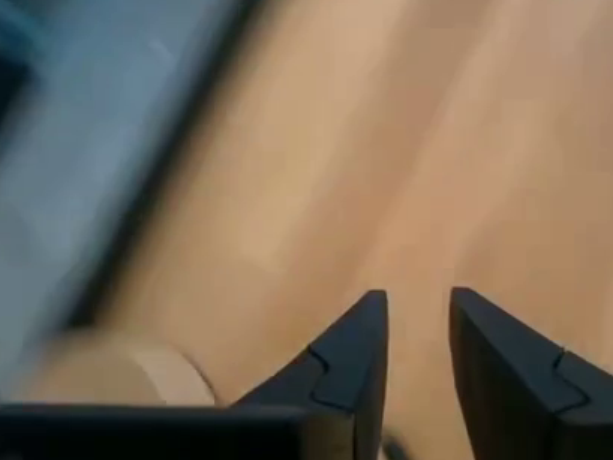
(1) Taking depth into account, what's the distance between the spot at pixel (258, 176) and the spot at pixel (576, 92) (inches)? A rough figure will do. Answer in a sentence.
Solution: Measured in 3D, the distance from the spot at pixel (258, 176) to the spot at pixel (576, 92) is 6 in.
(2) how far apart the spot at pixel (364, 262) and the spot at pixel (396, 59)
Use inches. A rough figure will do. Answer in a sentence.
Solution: Going straight from the spot at pixel (364, 262) to the spot at pixel (396, 59) covers 4 in.
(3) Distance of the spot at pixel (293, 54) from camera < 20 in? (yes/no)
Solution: yes
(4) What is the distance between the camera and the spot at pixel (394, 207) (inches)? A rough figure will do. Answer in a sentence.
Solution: The distance from the camera to the spot at pixel (394, 207) is 9 in.
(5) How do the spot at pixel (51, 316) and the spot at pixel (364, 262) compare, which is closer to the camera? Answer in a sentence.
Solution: Comparing the spot at pixel (51, 316) with the spot at pixel (364, 262), the nearer to the camera is the spot at pixel (364, 262).
